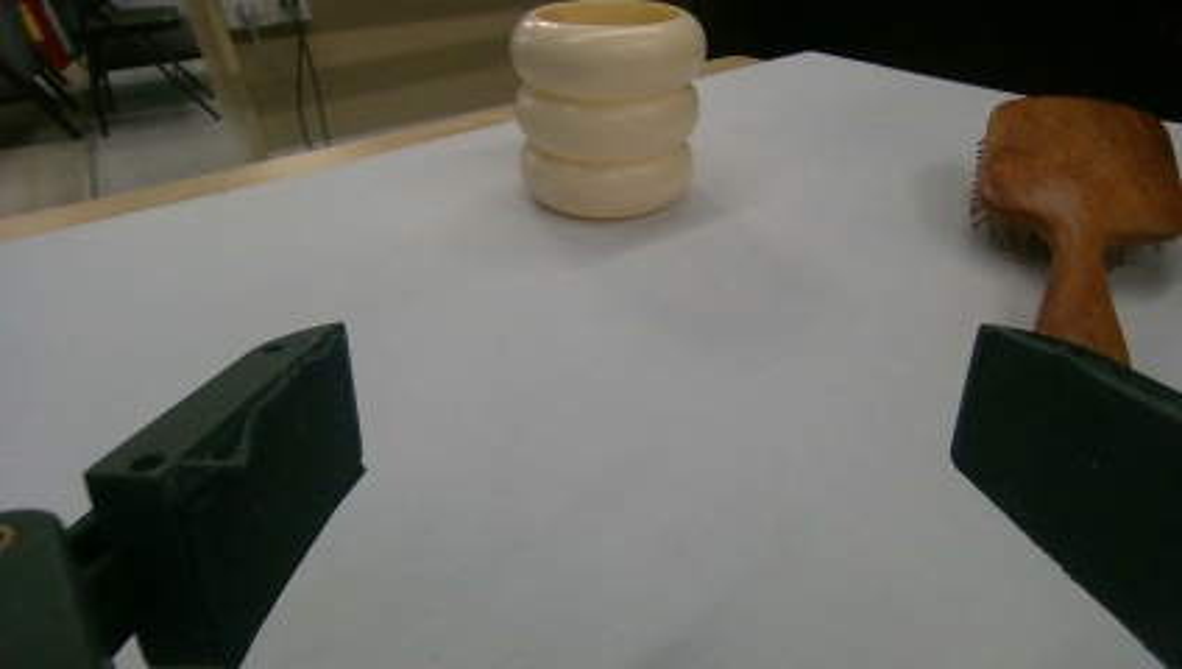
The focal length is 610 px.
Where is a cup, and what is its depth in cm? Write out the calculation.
Pixel: (606, 112)
Edges: (517, 110), (698, 110)
Size in the image = 698 - 517 = 181 px
Actual size ~ 9.8 cm
Distance from the camera = focal length * actual size / size in the image = 610 * 9.8 / 181 = 33.0 cm
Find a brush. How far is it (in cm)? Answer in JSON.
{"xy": [1080, 182], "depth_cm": 28.2}
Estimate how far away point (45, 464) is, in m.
0.205
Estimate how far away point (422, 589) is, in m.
0.168
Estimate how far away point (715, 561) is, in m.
0.173
